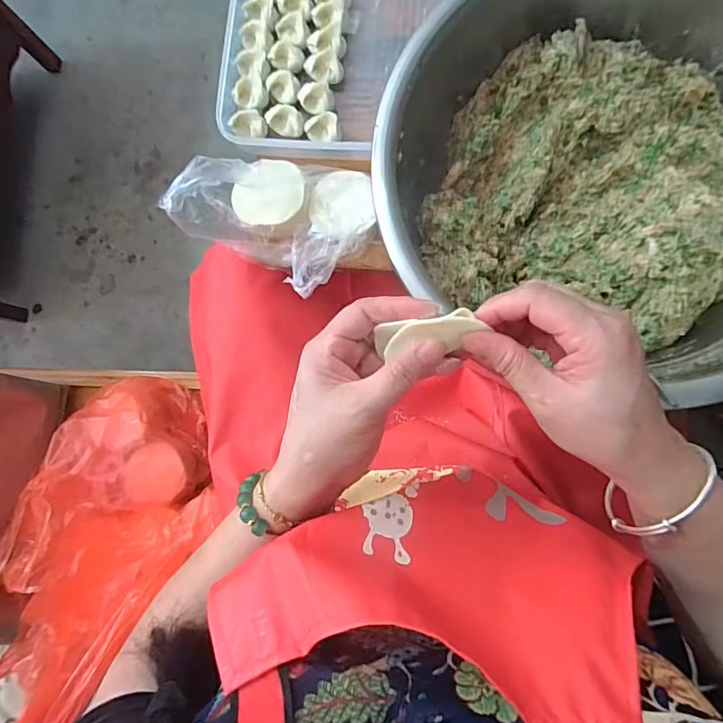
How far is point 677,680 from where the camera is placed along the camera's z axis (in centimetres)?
22.1

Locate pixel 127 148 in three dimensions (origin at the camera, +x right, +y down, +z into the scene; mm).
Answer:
(-594, -543, 1141)

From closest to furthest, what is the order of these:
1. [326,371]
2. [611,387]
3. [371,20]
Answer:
[611,387] → [326,371] → [371,20]

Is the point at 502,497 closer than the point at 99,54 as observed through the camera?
Yes

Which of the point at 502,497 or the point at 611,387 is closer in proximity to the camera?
the point at 611,387

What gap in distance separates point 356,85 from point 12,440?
0.62 m

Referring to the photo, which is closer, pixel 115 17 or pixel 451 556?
pixel 451 556

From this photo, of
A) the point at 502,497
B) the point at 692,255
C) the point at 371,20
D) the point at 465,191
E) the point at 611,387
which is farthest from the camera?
the point at 371,20

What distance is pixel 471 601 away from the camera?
9.66 inches

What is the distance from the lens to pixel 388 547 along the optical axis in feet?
0.90

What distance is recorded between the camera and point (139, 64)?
112.2 cm

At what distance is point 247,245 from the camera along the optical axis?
1.580 ft

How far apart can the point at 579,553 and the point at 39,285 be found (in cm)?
132.2

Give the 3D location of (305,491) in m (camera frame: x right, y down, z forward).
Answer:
(-0.033, 0.077, 0.268)

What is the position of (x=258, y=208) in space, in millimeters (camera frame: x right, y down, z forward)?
(-112, -165, 485)

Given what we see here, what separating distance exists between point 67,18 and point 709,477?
5.823ft

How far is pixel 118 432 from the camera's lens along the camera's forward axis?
0.54 m

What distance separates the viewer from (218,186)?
464mm

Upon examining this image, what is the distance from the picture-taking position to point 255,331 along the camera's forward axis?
0.52 meters

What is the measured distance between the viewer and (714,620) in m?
0.28

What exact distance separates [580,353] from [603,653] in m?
0.14

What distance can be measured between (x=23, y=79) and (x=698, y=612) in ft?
5.20

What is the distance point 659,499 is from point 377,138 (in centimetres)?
32.1
